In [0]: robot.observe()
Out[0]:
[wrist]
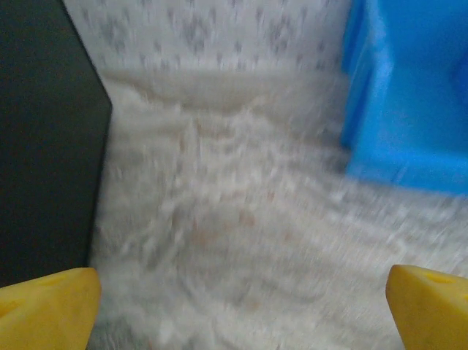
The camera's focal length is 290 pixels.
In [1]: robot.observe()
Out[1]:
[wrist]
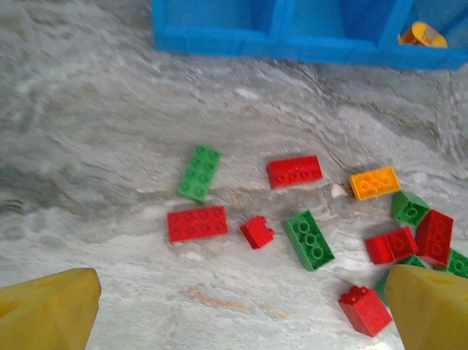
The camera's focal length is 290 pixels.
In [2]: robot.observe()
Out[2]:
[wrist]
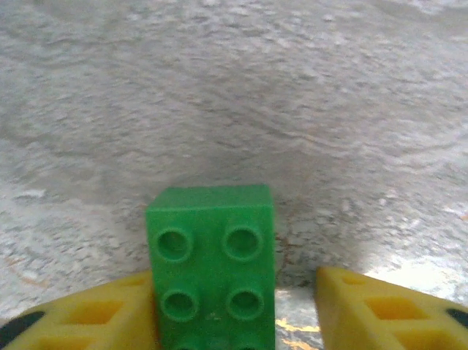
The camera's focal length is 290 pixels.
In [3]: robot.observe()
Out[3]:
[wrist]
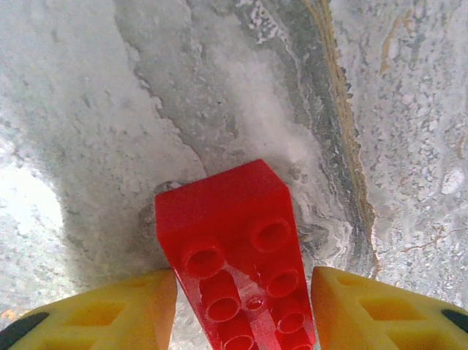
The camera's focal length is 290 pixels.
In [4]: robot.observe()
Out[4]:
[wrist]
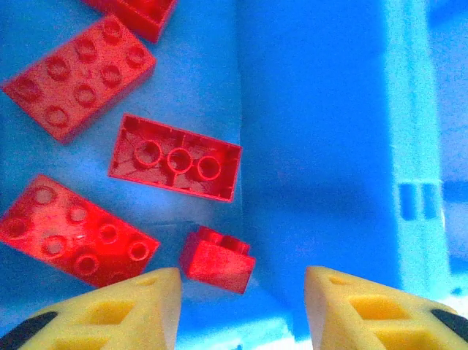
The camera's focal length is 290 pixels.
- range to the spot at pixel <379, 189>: 8.9 cm
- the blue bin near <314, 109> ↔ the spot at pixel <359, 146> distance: 2.9 cm
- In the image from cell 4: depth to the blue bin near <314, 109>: 11.7 cm
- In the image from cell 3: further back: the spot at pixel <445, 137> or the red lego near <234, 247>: the spot at pixel <445, 137>
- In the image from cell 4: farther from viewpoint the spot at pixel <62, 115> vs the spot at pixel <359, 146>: the spot at pixel <62, 115>
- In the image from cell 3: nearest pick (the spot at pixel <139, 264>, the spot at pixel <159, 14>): the spot at pixel <159, 14>
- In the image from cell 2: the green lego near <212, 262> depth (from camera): 7.0 cm
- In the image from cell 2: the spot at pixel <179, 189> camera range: 8.4 cm
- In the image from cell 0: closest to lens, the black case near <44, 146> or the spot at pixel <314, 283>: the black case near <44, 146>
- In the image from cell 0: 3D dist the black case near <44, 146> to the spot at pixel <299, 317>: 21.3 cm
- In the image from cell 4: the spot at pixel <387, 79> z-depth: 8.7 cm
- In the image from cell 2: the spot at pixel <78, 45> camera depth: 7.9 cm
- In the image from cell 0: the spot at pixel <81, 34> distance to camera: 40.1 cm
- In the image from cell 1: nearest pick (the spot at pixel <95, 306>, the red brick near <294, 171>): the spot at pixel <95, 306>
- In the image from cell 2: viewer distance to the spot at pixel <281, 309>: 9.6 cm
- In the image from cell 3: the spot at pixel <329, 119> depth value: 8.3 cm
